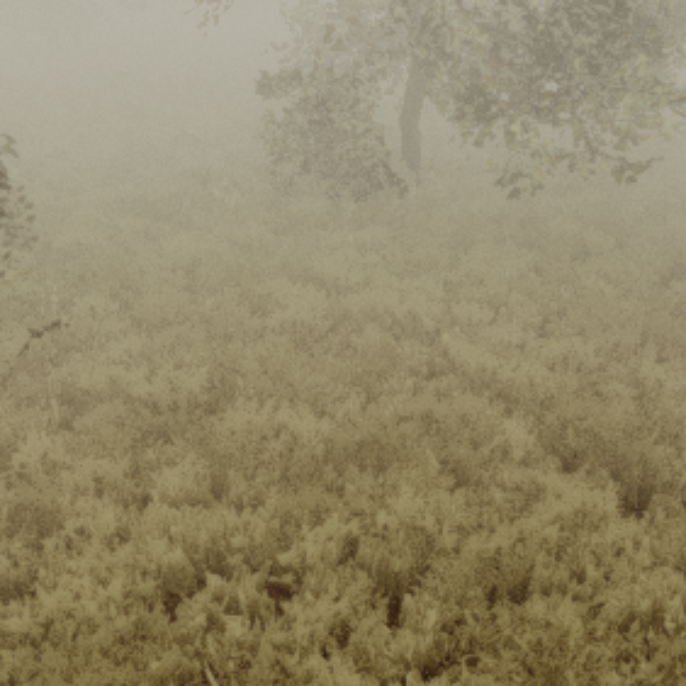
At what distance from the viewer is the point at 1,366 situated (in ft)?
24.9

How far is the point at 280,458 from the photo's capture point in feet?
21.5

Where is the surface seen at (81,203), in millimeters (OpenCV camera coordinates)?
(-4181, -2194, 13734)

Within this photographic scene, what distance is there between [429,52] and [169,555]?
992cm

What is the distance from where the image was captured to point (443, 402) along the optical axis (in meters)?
7.07

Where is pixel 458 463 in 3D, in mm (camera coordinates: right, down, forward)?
(993, 1034, 6411)

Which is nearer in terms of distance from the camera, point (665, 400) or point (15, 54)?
point (665, 400)

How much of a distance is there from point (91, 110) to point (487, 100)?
1509cm

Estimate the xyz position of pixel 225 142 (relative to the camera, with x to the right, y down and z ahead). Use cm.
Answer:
(-265, -462, 1954)

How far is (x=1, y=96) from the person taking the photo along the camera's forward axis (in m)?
24.0

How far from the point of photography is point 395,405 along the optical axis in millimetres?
7308

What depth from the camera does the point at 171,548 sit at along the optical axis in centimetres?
540

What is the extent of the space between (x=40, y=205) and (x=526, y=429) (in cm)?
970

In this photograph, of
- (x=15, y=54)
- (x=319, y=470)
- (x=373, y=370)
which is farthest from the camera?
(x=15, y=54)

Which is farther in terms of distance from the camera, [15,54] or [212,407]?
[15,54]

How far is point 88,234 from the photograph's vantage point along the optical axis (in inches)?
441

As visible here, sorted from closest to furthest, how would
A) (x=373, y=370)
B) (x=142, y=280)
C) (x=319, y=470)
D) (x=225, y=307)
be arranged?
(x=319, y=470), (x=373, y=370), (x=225, y=307), (x=142, y=280)

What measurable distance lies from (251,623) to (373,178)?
10.4 metres

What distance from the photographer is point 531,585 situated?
5.01 meters

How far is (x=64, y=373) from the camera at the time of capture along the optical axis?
770 cm

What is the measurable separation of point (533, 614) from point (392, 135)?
18.6 metres

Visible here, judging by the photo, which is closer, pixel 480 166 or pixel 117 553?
pixel 117 553

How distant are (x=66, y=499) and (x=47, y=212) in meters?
8.79
